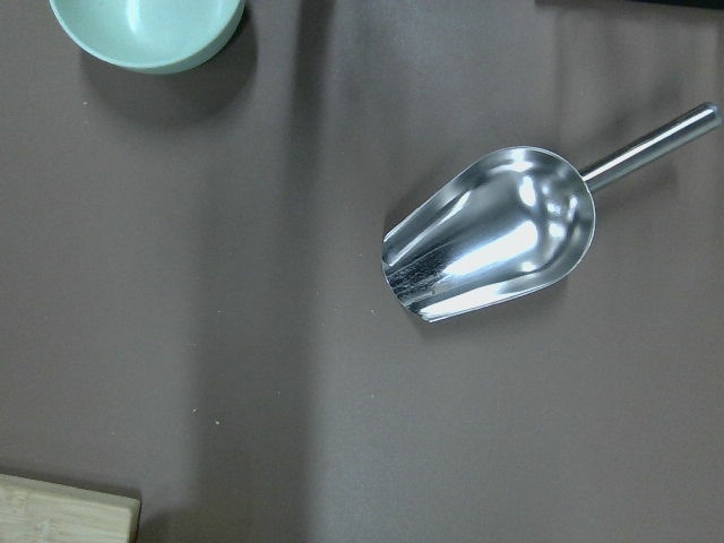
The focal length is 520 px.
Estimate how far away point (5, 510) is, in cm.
37.5
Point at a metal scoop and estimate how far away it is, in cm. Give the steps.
Location: (506, 229)
Opposite edges: (528, 147), (583, 256)
Size in the image = √((583 - 528)² + (256 - 147)²) = 122 px
Real size ≈ 8.0 cm
Depth = focal length · real size / size in the image = 520 · 8.0 / 122 = 34.1 cm
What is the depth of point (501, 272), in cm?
36.3
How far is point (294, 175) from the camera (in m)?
0.388
